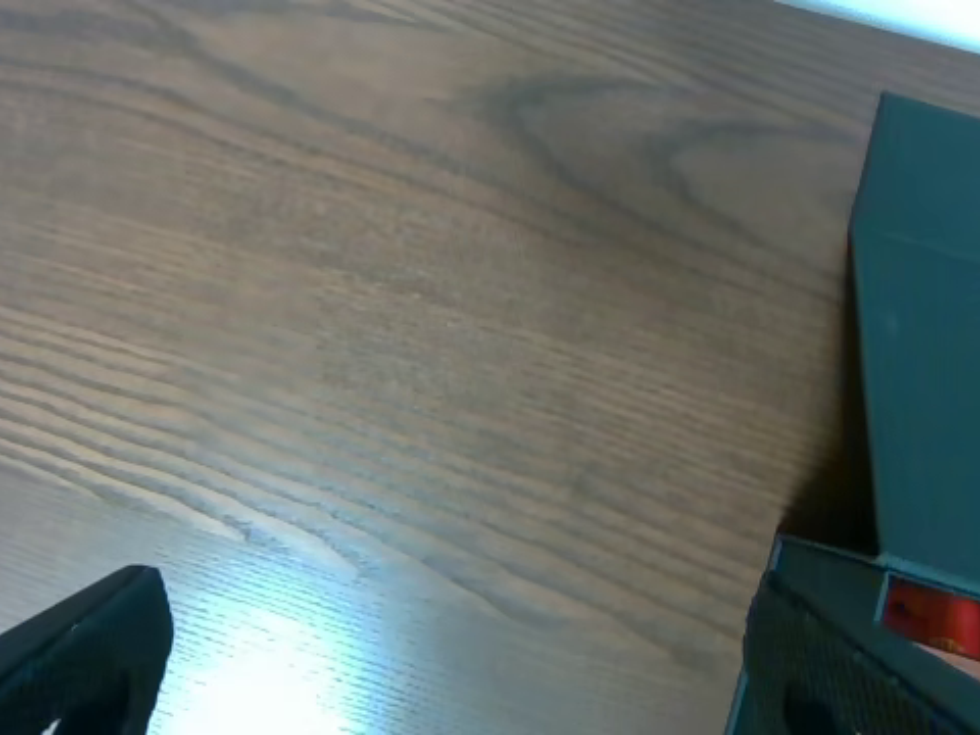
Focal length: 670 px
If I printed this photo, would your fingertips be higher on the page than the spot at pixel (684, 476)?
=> No.
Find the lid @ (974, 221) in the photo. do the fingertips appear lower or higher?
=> In the photo, the fingertips appear lower than the lid @ (974, 221).
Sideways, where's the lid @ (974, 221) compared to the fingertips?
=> Maybe 27.6 centimeters right.
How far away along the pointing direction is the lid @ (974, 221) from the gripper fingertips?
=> It's 27.5 centimeters.
